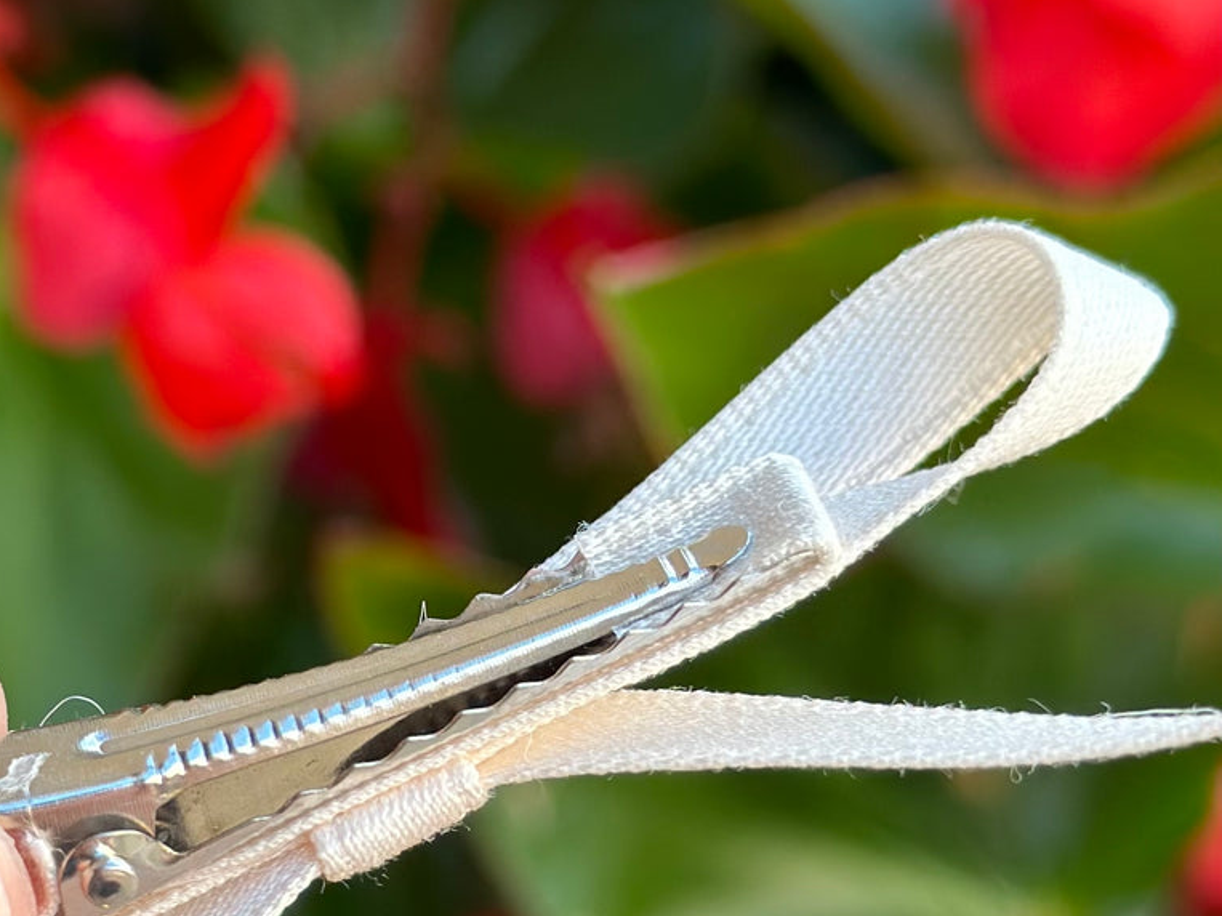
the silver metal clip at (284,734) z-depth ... 0.134 m
